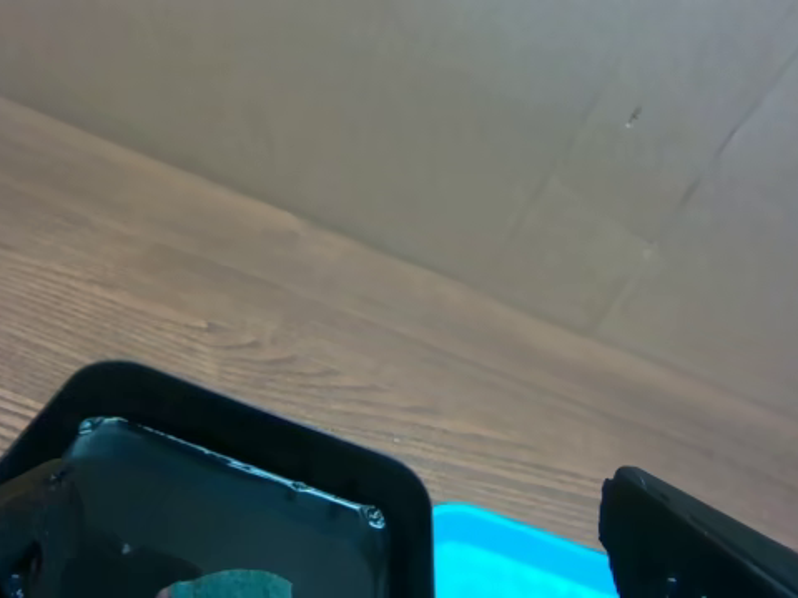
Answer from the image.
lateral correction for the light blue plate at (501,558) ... right
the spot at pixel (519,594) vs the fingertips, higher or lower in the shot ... lower
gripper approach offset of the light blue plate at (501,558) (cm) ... 14.4
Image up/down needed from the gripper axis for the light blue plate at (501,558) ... down
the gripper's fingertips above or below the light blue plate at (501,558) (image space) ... above
